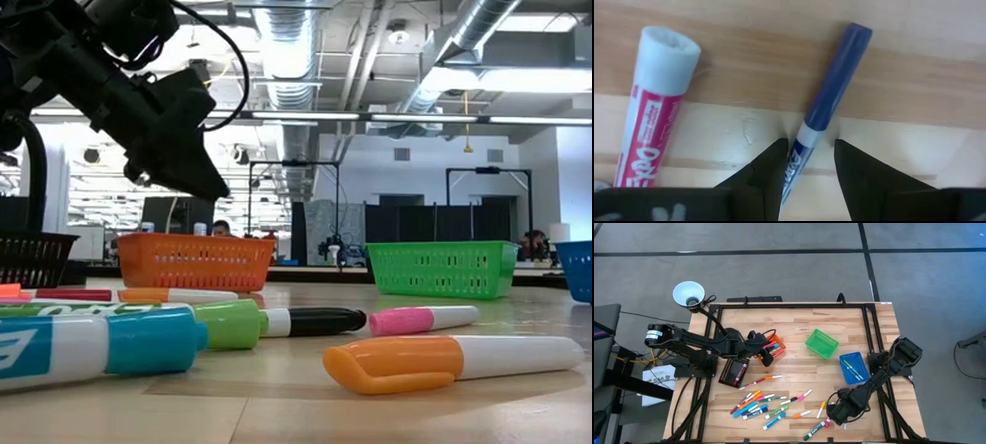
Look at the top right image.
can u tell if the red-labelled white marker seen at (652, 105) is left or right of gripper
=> left
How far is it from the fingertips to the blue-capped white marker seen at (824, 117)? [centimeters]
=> 2.6
